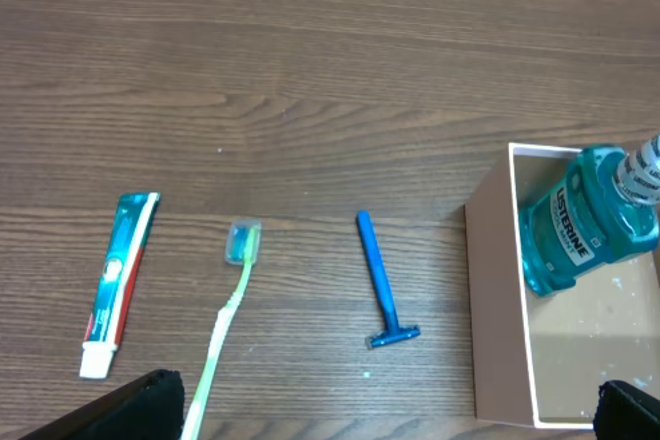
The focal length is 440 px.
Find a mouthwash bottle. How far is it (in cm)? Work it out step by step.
Position in the image: (589, 226)
Endpoints: (584, 150), (632, 256)
Apparent size = sqrt((632 - 584)**2 + (256 - 150)**2) = 116 px
True size ~ 7.1 cm
Depth = focal length * true size / apparent size = 440 * 7.1 / 116 = 26.9 cm
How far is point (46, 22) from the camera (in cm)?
40.2
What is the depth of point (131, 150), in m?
0.370
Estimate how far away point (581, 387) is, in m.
0.353
